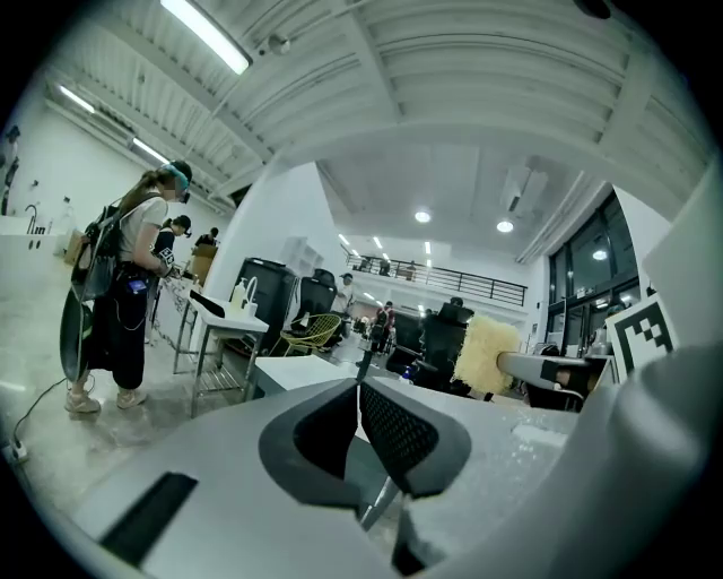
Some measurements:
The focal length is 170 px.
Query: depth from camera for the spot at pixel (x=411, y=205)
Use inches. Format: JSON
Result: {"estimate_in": 219.9}
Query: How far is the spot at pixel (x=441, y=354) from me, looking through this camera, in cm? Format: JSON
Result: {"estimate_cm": 118.1}
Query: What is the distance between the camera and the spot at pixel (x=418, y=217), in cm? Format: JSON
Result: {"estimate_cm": 512.4}
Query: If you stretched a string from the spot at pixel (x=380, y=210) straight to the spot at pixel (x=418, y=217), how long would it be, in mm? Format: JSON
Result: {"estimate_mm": 1875}
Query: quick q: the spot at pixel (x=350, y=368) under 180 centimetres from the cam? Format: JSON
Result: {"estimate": false}
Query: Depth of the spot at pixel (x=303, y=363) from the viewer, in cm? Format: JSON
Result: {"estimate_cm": 81.5}
